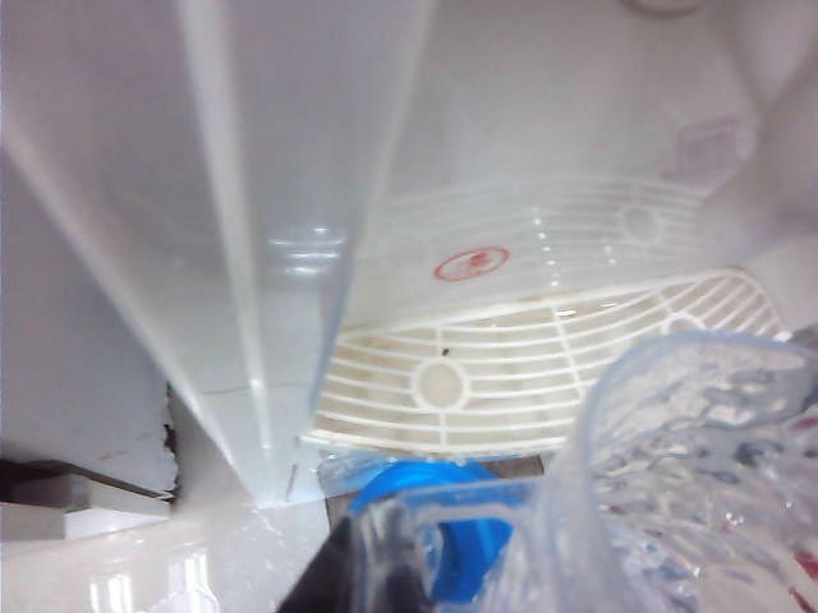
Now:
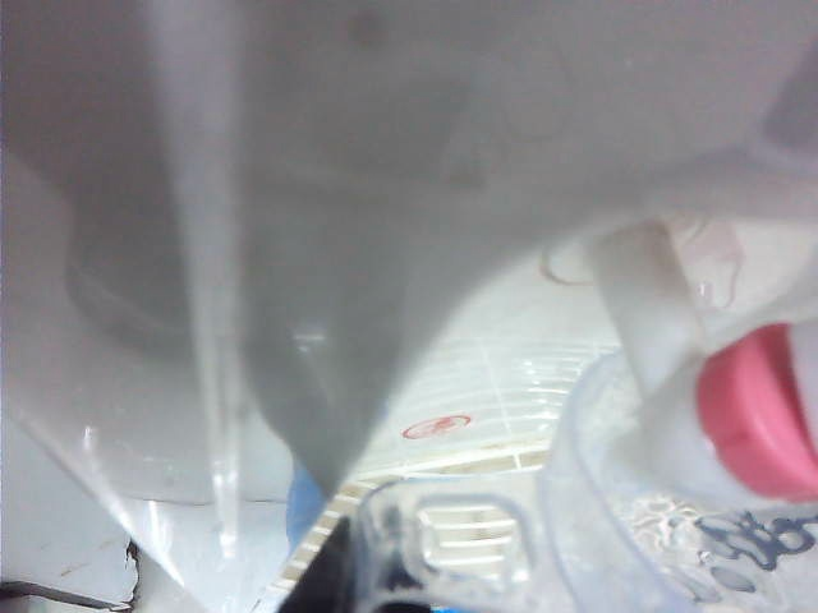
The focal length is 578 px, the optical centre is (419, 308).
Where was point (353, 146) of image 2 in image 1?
out of view
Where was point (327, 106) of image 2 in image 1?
out of view
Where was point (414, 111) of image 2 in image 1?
out of view
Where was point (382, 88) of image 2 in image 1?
out of view
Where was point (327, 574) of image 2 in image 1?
on the gripper
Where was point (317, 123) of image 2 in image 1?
out of view
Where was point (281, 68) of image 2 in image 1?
out of view
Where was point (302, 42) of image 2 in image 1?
out of view
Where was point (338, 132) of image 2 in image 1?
out of view
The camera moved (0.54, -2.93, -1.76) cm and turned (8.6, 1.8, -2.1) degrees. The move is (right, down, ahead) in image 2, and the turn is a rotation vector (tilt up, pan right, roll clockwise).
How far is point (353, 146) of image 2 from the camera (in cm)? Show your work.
Match in image 1: out of view, so can't triangulate
Estimated depth ≈ 7.4 cm
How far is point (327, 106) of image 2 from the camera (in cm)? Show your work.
Match in image 1: out of view, so can't triangulate
Estimated depth ≈ 6.9 cm
